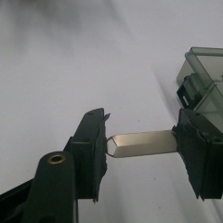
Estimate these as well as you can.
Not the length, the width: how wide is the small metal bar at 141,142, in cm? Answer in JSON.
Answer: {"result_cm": 1.0}
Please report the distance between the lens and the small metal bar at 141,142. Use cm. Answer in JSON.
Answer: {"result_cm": 9.0}
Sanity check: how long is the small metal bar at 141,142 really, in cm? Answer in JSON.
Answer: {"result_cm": 3.1}
